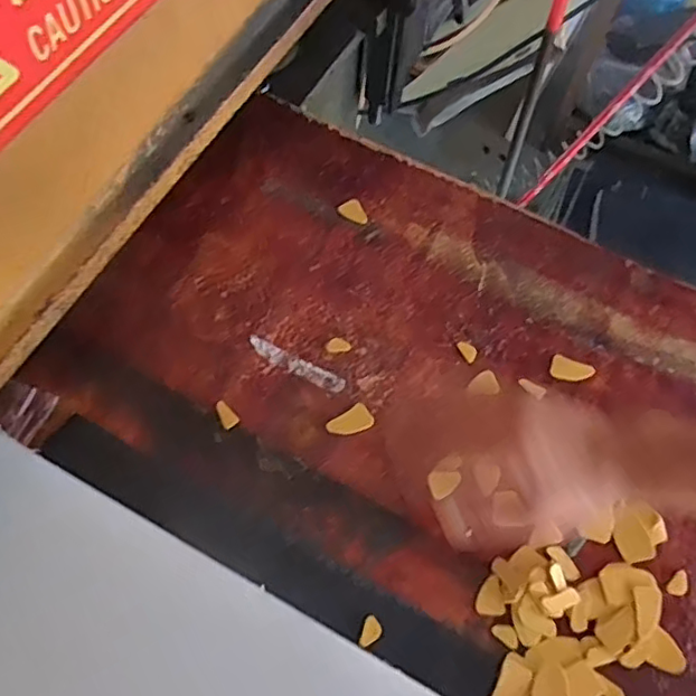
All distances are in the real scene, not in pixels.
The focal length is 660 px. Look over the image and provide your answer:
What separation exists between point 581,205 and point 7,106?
1.40 metres

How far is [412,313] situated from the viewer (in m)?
0.60

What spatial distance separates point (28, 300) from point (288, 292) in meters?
0.22

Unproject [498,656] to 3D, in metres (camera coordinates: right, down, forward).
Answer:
(0.108, 0.221, 0.473)

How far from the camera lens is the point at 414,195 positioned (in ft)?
2.18

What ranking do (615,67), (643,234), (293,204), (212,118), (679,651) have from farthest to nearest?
(615,67)
(643,234)
(293,204)
(212,118)
(679,651)

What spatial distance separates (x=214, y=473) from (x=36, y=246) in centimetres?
21.2

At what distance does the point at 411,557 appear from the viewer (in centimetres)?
50.6

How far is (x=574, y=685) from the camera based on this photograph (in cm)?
46.3

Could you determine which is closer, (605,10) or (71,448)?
(71,448)

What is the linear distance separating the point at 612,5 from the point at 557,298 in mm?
1475

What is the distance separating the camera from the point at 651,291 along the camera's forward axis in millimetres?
626

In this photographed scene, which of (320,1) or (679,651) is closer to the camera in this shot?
(679,651)

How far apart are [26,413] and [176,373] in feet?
0.40

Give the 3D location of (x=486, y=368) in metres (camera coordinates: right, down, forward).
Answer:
(0.121, 0.018, 0.577)

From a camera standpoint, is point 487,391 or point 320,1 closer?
point 487,391

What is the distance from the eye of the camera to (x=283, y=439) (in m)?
0.54

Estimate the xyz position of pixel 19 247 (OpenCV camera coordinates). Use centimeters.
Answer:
(-22.9, -7.0, 46.1)

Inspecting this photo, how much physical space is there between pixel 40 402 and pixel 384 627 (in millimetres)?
325

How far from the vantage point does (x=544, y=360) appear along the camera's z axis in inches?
23.07

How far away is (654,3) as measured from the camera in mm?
1978

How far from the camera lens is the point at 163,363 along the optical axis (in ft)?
1.84

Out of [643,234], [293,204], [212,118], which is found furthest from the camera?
[643,234]
